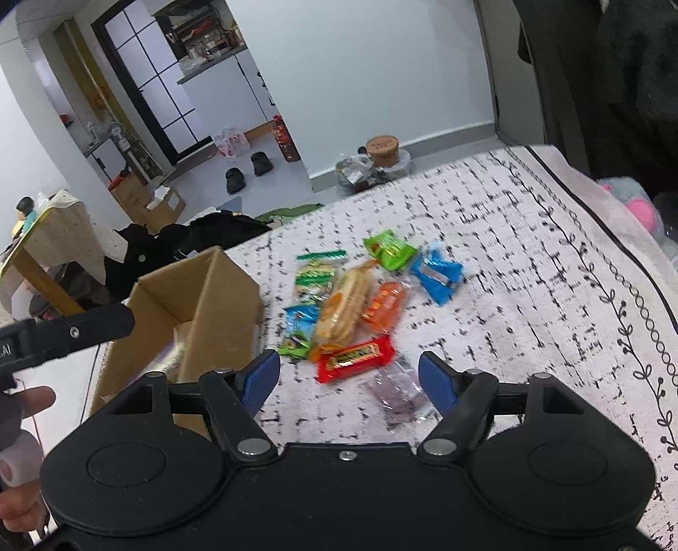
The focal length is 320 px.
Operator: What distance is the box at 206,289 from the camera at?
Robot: Roughly 10.9 inches.
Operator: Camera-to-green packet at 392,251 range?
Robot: Roughly 12.6 inches.
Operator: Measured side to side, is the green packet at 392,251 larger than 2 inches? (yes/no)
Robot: No.
